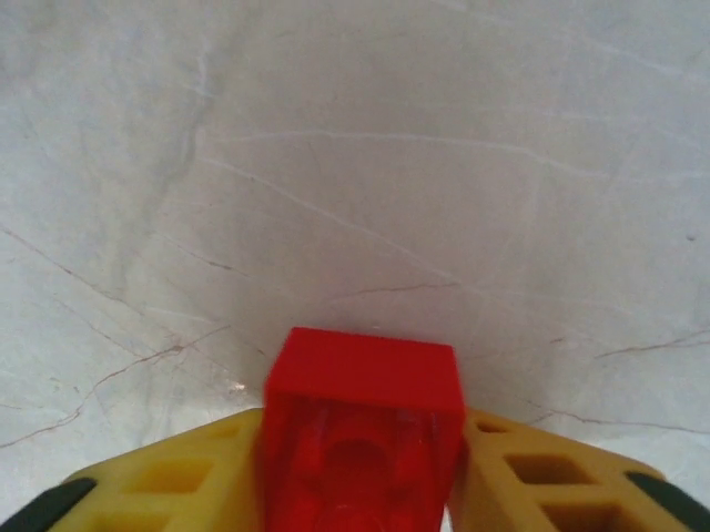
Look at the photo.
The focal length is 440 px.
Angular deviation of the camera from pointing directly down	21 deg
